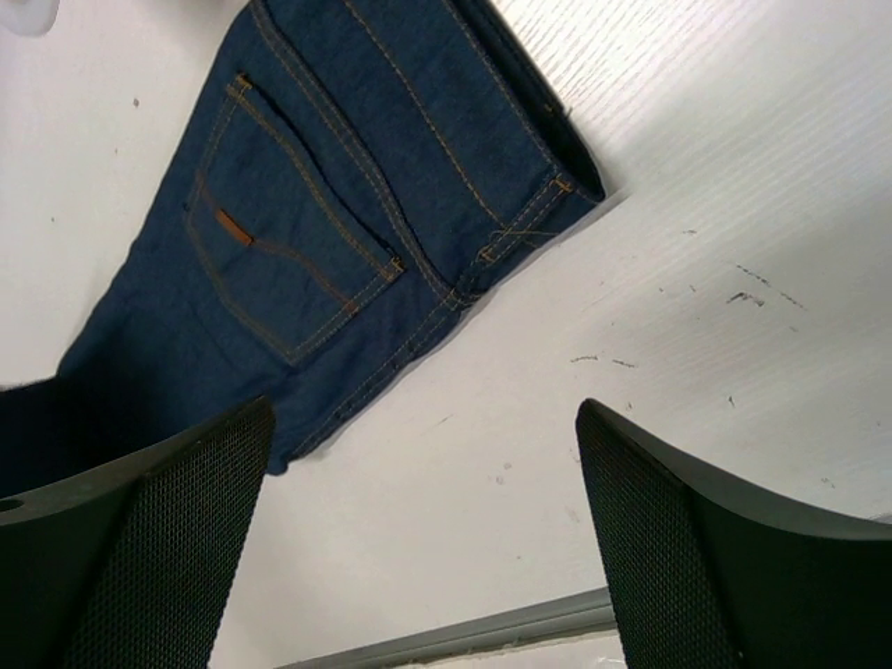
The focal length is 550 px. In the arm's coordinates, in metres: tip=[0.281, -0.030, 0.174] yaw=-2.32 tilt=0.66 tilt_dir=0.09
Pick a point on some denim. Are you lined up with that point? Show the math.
Denim: at (379, 156)
Spot straight below the gripper: (597, 250)
Error right in the picture ≈ -0.115 m
Error up in the picture ≈ 0.040 m
Picture right, in the arm's axes = (cos(yaw), sin(yaw)) = (cos(-2.32), sin(-2.32)) = (-0.681, -0.732)
Picture up, in the arm's axes = (-sin(yaw), cos(yaw)) = (0.732, -0.681)
Move = error right * picture right + error up * picture up = -0.115 * (-0.681, -0.732) + 0.040 * (0.732, -0.681) = (0.108, 0.057) m
Goal = tip + move = (0.281, -0.030) + (0.108, 0.057) = (0.389, 0.027) m
Length of the move = sqrt(0.108^2 + 0.057^2) = 0.122 m
Lined up (within 0.02 m)? 0.122 >= 0.02, so no
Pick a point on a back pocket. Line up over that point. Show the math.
Back pocket: at (293, 264)
Spot straight below the gripper: (597, 250)
Error right in the picture ≈ -0.195 m
Error up in the picture ≈ -0.035 m
Picture right, in the arm's axes = (cos(yaw), sin(yaw)) = (cos(-2.32), sin(-2.32)) = (-0.681, -0.732)
Picture up, in the arm's axes = (-sin(yaw), cos(yaw)) = (0.732, -0.681)
Move = error right * picture right + error up * picture up = -0.195 * (-0.681, -0.732) + (-0.035) * (0.732, -0.681) = (0.107, 0.167) m
Goal = tip + move = (0.281, -0.030) + (0.107, 0.167) = (0.388, 0.137) m
Length of the move = sqrt(0.107^2 + 0.167^2) = 0.198 m
Lined up already (within 0.02 m)? 0.198 >= 0.02, so no
